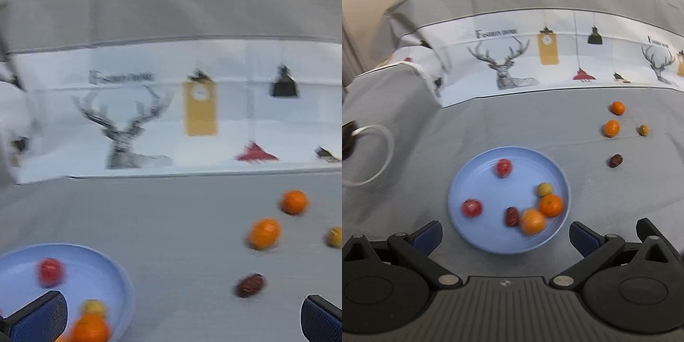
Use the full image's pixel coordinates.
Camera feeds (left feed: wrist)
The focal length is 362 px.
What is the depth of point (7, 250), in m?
0.447
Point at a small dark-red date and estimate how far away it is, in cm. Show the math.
Position in the image: (251, 284)
Endpoints: (234, 295), (265, 278)
Span in the image = sqrt((265 - 234)^2 + (295 - 278)^2) = 35 px
Physical span ≈ 3.8 cm
Depth = focal length * physical span / span in the image = 362 * 3.8 / 35 = 39.3 cm
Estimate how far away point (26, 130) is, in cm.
65.0
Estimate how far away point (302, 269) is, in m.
0.405
